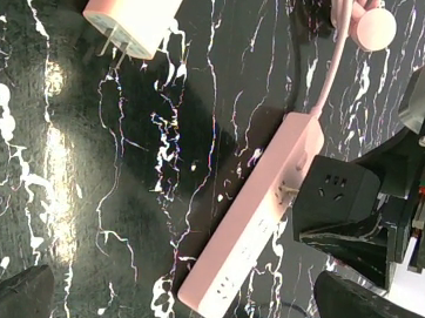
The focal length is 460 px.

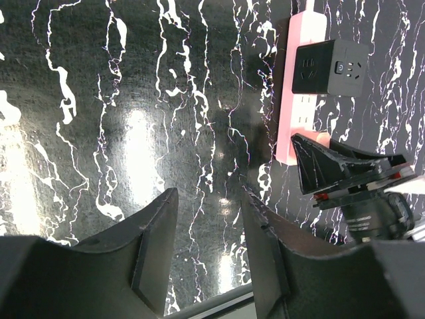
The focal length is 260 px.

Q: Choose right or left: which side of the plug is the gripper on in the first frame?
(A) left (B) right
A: B
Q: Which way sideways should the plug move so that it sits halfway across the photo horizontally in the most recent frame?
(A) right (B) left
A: B
